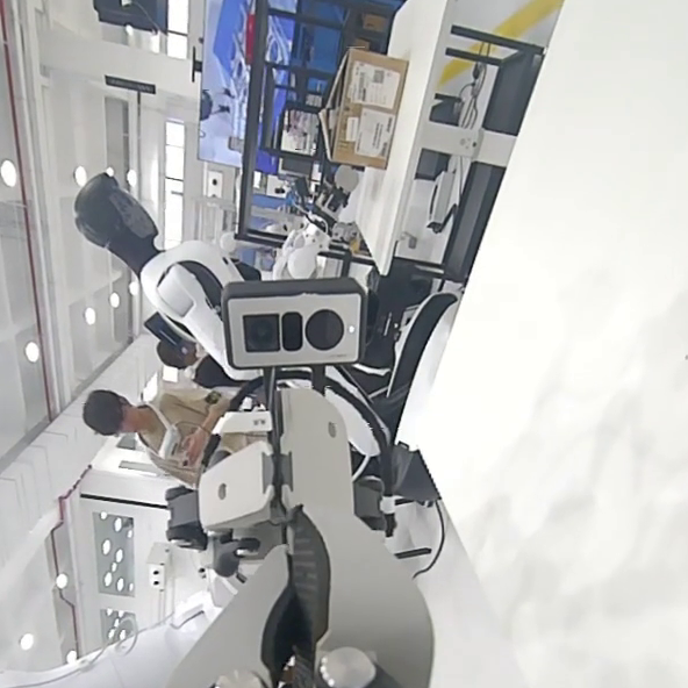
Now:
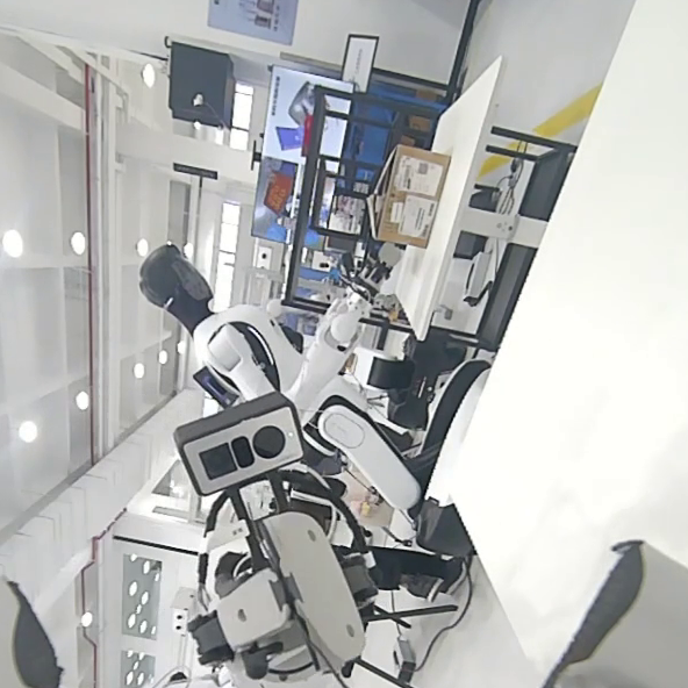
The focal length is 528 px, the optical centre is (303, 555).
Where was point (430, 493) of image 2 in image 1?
[400, 437]
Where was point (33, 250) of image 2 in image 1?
out of view
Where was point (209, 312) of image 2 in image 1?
[156, 250]
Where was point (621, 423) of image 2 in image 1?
[592, 381]
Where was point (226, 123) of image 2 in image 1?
[160, 27]
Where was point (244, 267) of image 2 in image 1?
[194, 196]
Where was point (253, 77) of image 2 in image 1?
out of view
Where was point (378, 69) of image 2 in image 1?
out of view
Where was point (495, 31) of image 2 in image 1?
out of view
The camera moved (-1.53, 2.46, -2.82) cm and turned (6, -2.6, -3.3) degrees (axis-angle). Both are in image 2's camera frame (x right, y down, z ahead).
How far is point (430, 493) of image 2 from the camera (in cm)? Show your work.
Same point in image 1: (400, 437)
Lens distortion: small
With the camera's turn undone = (400, 437) rotated by (-6, 2.6, 3.3) degrees = (428, 499)
Disparity in y = 499 − 493 = 6 px, too small to triangulate
Depth by eye ≈ 202.8 cm
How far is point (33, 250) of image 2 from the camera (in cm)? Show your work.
Same point in image 1: out of view, so can't triangulate
Depth by eye ≈ 490.3 cm
